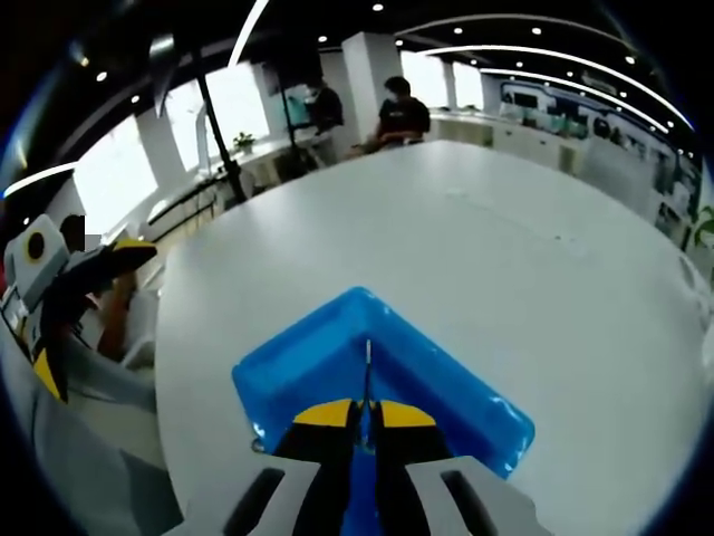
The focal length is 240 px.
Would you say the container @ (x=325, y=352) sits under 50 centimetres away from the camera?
Yes.
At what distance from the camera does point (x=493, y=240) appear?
About 29.7 centimetres.
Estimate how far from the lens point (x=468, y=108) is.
About 377.0 centimetres.
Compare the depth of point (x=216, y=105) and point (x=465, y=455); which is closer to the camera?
Point (x=465, y=455).
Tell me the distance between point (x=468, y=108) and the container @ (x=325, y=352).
About 583.5 centimetres.
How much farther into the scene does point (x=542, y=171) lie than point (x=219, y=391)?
About 34.8 centimetres.
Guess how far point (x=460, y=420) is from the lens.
About 13.9 centimetres.
